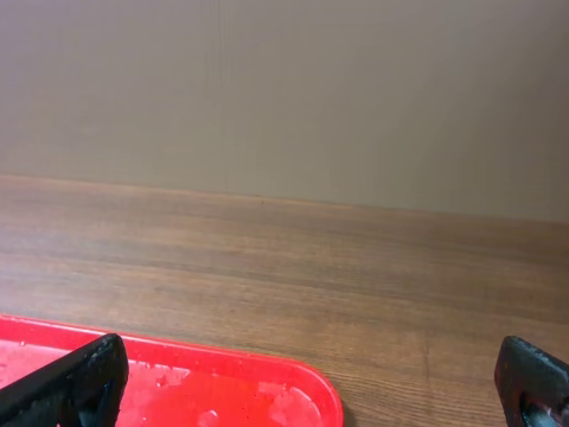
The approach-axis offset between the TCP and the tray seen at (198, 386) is 14 centimeters.
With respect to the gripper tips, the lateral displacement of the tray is 9 centimeters left.
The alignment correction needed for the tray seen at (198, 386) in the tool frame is 9 centimeters left and 18 centimeters down.
